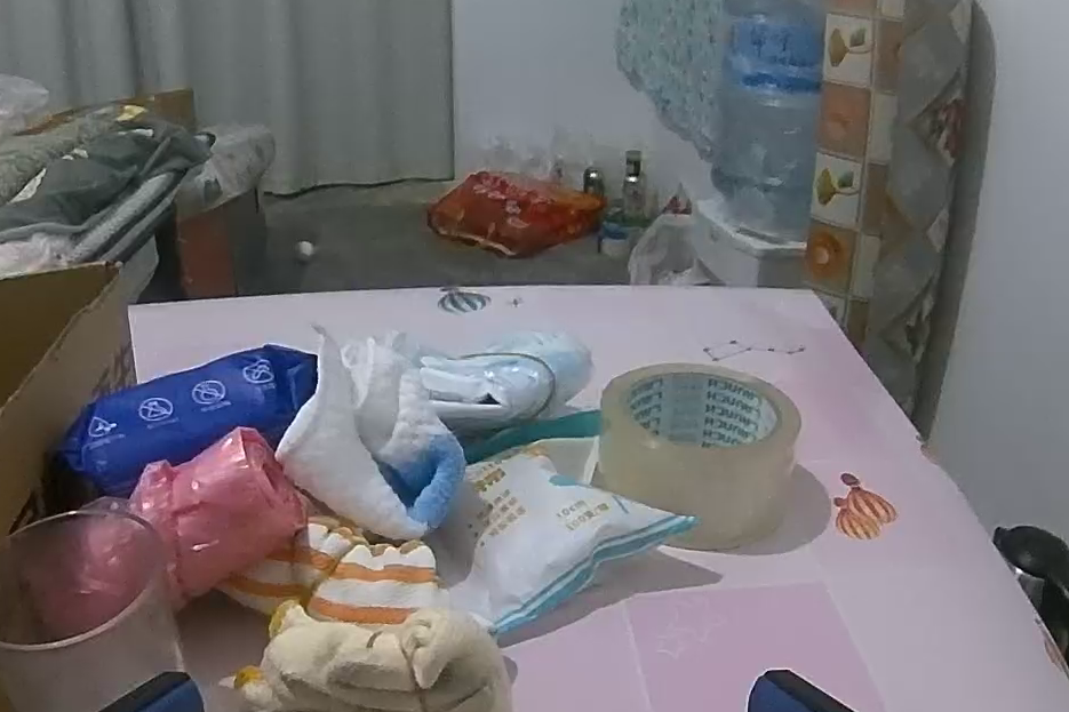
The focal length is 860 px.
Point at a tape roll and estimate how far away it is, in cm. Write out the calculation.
Position in the image: (664, 460)
Edges: (601, 439), (790, 473)
Size in pixels = √((790 − 601)² + (473 − 439)²) = 192 px
True size ≈ 9.2 cm
Depth = focal length × true size / size in pixels = 860 × 9.2 / 192 = 41.2 cm
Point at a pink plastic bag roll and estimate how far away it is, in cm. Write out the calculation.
Position in the image: (226, 505)
Edges: (194, 459), (247, 565)
Size in pixels = √((247 − 194)² + (565 − 459)²) = 119 px
True size ≈ 4.6 cm
Depth = focal length × true size / size in pixels = 860 × 4.6 / 119 = 33.2 cm
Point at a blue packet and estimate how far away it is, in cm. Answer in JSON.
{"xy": [169, 418], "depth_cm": 35.9}
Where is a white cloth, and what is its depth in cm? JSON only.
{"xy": [341, 686], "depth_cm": 26.8}
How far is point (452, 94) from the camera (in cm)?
276.9
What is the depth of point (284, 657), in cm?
27.5
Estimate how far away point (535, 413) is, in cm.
42.6
